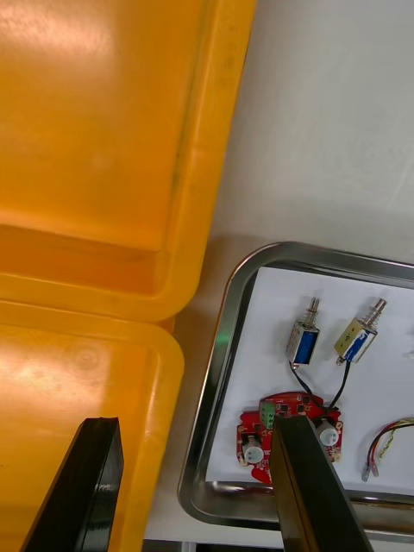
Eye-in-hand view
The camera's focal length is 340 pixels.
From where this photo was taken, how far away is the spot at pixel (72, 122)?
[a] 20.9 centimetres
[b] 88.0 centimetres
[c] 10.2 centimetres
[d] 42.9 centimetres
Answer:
a
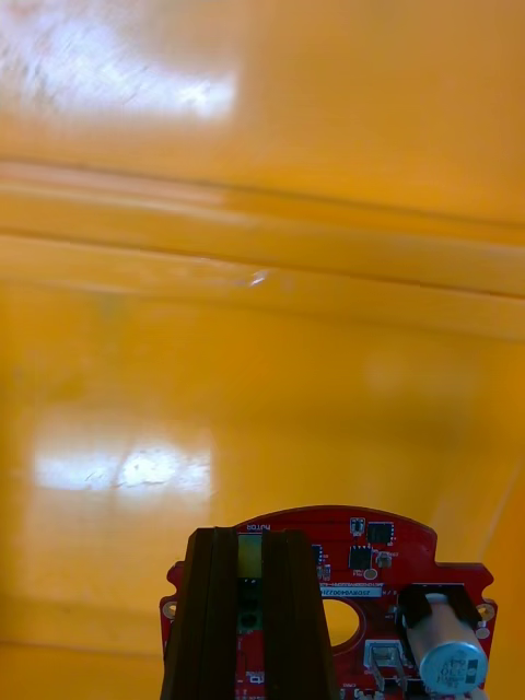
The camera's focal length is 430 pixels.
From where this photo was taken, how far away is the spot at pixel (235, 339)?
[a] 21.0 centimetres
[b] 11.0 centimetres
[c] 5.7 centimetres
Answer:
a
